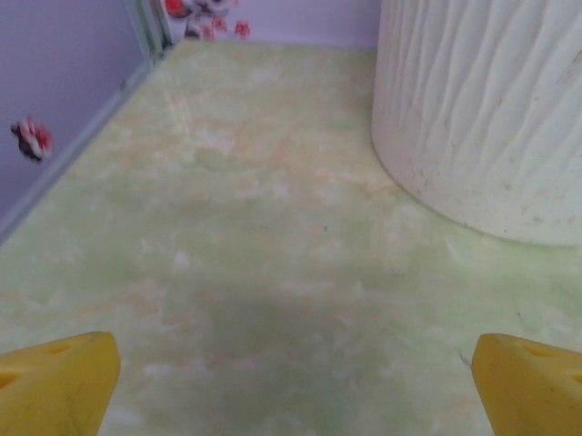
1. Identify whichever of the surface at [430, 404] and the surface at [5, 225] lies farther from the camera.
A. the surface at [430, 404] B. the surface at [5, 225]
B
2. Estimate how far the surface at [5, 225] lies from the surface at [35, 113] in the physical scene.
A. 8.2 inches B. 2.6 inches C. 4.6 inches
C
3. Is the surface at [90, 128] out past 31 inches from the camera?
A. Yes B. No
B
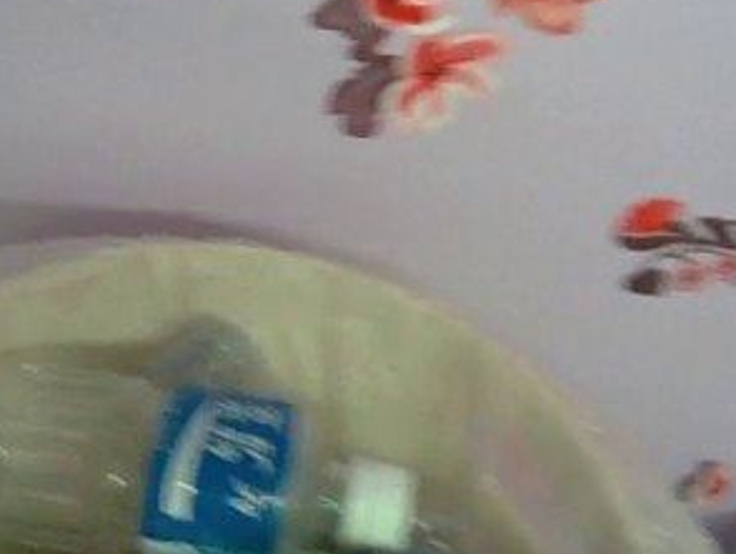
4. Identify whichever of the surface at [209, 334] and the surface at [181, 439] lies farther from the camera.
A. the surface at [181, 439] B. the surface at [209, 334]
B
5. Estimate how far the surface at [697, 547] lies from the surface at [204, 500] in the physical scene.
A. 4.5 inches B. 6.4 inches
B
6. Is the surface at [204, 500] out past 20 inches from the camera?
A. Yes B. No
B
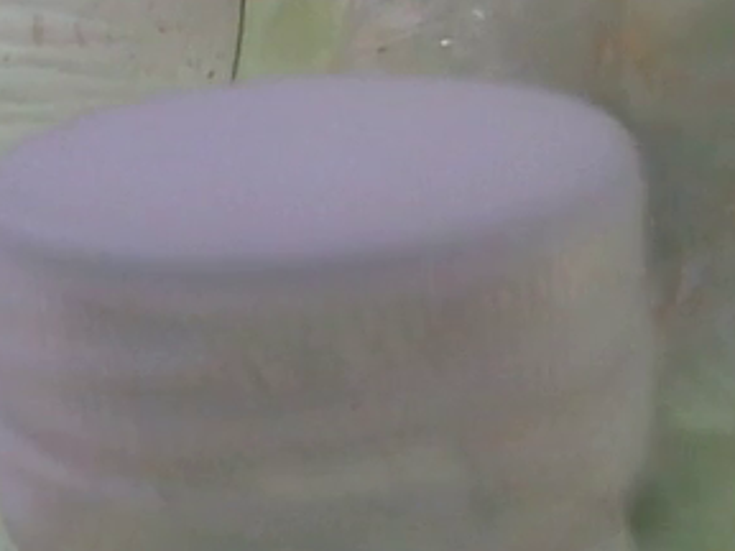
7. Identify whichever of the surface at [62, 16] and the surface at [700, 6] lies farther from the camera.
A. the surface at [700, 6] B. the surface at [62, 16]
B
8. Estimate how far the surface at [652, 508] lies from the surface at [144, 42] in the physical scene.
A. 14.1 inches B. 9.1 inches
B
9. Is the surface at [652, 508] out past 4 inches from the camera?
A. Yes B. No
A
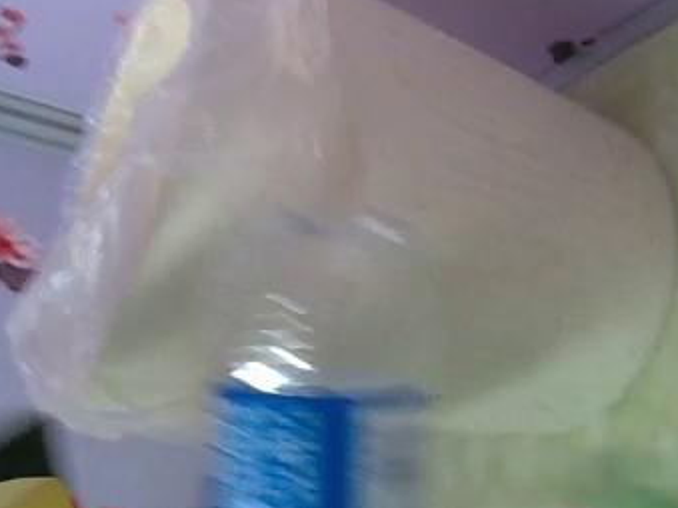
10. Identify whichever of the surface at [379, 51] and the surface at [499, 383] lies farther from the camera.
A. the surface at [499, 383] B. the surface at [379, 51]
A
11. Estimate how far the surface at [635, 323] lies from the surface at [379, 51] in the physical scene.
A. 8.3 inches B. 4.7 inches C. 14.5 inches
A
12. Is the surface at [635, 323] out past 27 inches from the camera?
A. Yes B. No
B
